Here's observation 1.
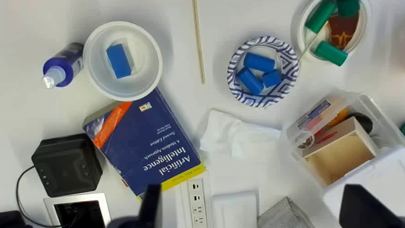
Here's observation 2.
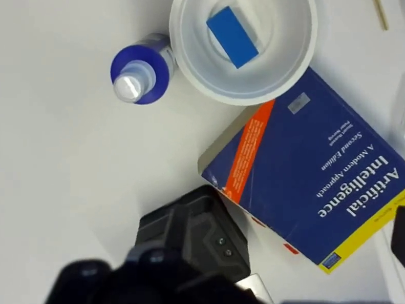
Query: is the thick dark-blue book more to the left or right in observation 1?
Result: left
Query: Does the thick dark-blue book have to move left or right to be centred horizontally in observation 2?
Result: left
